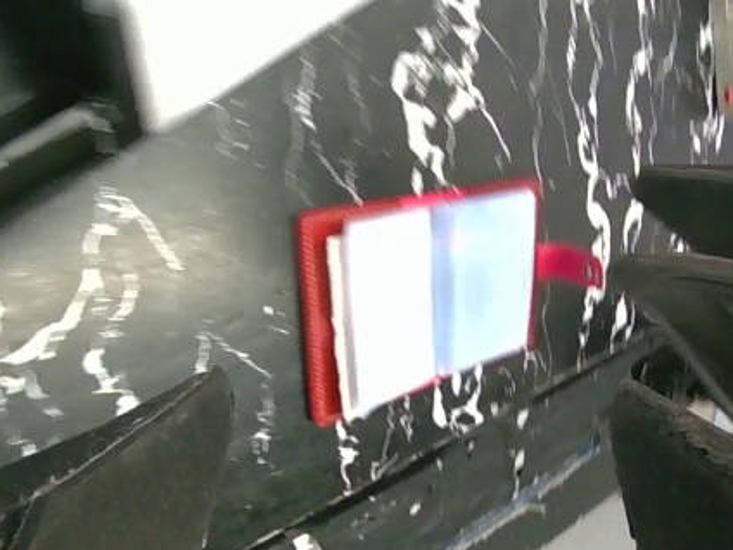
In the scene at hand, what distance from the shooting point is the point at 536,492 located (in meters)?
0.458

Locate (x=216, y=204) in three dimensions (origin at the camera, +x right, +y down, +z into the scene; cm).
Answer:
(-6.0, -2.8, 28.2)

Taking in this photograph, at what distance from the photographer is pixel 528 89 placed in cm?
37.5

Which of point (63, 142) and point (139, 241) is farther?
point (139, 241)

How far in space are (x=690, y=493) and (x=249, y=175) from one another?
228 mm

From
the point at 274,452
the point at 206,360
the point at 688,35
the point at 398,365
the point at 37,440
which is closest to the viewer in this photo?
the point at 37,440

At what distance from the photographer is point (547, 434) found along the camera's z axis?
458 millimetres

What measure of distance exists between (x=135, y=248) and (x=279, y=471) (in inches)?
5.09

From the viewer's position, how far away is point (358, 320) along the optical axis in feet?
1.067

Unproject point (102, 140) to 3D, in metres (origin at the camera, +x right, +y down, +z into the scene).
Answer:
(-0.081, -0.041, 0.216)

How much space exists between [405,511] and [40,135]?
282 mm

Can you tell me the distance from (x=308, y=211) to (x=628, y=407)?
8.09 inches

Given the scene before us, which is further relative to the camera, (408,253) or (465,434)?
(465,434)

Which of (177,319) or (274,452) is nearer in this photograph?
(177,319)

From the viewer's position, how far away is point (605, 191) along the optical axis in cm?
43.9

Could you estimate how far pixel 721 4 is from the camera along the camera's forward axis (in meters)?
0.462

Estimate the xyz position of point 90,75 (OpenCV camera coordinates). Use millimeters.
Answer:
(-79, -57, 203)

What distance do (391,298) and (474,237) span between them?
0.198ft

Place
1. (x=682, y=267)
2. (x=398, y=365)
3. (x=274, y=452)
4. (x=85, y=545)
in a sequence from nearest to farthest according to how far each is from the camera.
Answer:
(x=85, y=545) → (x=682, y=267) → (x=274, y=452) → (x=398, y=365)

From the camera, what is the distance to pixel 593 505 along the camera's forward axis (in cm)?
51.1

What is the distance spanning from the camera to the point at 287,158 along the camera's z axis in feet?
0.973

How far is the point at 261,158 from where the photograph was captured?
0.290 m

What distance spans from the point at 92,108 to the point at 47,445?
0.433 feet
